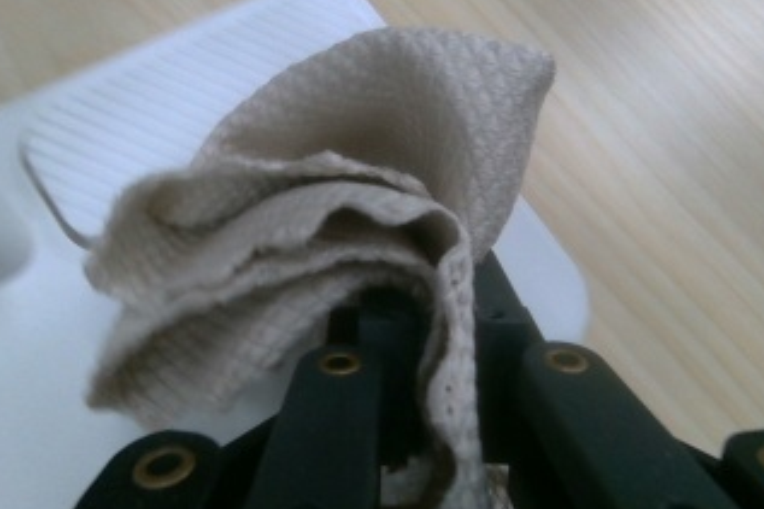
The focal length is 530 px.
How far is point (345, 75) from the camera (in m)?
0.081
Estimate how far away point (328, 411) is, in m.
0.061
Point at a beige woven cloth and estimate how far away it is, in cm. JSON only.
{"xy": [343, 194], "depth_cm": 8.2}
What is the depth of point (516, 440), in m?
0.073
